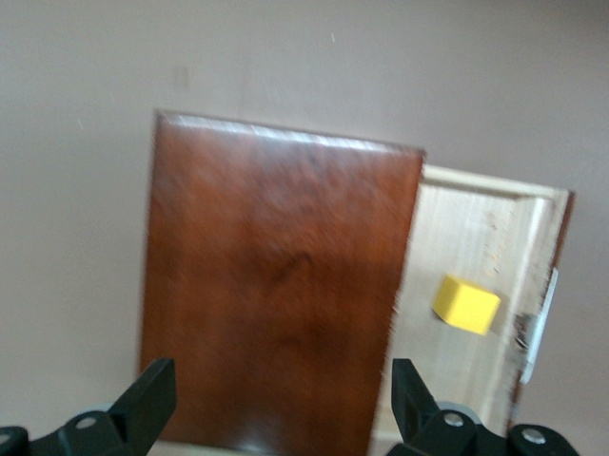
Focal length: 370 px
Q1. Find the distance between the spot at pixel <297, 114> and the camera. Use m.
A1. 0.544 m.

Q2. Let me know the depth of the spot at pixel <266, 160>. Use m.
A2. 0.347 m.

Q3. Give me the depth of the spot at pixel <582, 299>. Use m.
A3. 0.582 m.

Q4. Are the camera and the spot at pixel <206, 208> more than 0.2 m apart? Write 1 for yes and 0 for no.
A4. 1

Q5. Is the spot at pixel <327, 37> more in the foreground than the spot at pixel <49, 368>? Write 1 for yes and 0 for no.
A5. 1

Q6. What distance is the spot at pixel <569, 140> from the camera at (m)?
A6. 0.544 m.

